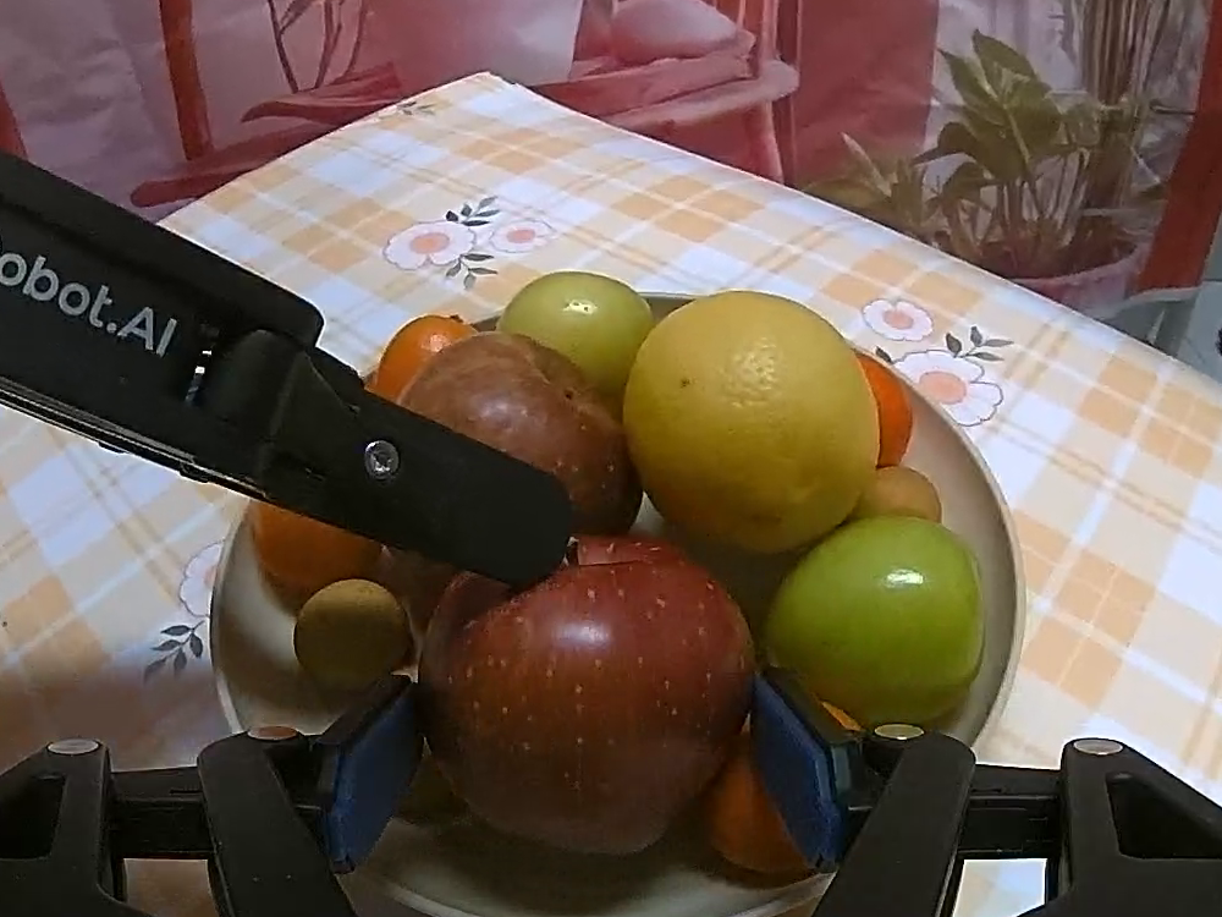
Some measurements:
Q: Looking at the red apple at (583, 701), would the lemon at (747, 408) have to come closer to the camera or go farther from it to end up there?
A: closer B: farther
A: A
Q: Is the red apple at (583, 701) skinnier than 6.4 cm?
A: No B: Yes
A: B
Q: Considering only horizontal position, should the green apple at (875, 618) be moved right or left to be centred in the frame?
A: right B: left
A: B
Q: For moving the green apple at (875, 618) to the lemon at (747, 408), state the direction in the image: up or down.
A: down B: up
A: B
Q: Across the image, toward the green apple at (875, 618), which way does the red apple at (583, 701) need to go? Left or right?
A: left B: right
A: B
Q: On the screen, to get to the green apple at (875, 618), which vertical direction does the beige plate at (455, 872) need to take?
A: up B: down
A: A
